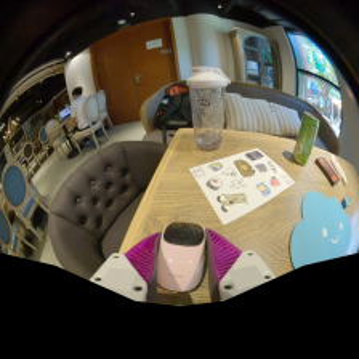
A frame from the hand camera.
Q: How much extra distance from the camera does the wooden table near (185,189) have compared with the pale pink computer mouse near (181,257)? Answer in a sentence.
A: The depth of the wooden table near (185,189) minus the depth of the pale pink computer mouse near (181,257) comes out to 16.3 centimeters.
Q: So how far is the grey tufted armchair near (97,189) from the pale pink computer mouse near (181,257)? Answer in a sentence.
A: distance from the grey tufted armchair near (97,189) to the pale pink computer mouse near (181,257) is roughly 51.1 centimeters
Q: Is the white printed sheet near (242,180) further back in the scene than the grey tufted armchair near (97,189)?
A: No
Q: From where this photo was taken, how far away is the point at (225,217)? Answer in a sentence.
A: The camera is separated from the point at (225,217) by 22.2 centimeters.
